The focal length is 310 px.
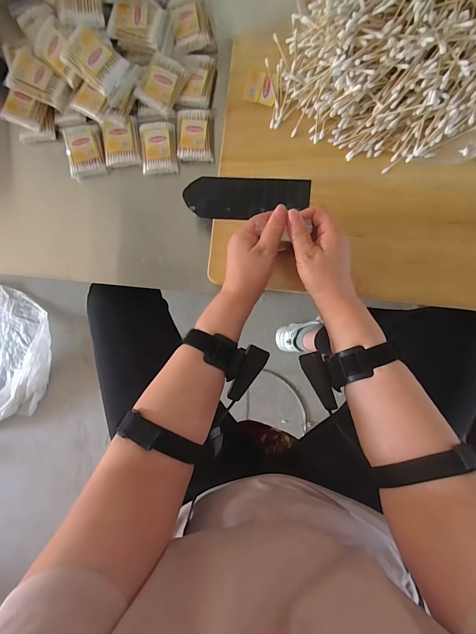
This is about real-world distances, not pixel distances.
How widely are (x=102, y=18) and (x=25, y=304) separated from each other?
2.621ft

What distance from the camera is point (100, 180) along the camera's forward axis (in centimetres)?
51.1

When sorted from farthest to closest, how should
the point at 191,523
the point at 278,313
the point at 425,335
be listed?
the point at 278,313 → the point at 425,335 → the point at 191,523

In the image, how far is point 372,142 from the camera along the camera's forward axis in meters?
0.421

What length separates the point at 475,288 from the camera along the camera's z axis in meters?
0.434

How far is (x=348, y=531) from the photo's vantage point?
0.340 m

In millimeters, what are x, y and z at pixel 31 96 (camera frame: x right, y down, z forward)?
(-308, -330, 456)

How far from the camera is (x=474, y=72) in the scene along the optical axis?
1.199 ft

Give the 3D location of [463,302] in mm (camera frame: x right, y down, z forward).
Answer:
(327, -20, 443)

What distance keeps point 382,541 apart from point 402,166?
18.77 inches

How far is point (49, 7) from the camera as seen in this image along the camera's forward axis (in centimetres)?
43.4

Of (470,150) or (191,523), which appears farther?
(470,150)

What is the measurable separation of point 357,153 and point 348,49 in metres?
0.116

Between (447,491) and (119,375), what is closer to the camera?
(447,491)

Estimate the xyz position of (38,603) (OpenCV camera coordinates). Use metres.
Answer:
(-0.120, 0.172, 0.184)

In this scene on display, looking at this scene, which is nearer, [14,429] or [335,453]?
[335,453]

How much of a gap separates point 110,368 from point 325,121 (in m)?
0.484

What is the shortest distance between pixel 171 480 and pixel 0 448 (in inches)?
39.67

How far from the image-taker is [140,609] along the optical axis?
204 millimetres

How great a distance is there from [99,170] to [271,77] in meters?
0.294

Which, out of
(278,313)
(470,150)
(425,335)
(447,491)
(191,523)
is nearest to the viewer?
(447,491)

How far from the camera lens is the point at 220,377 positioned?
0.343m

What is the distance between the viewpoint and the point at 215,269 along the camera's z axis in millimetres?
446
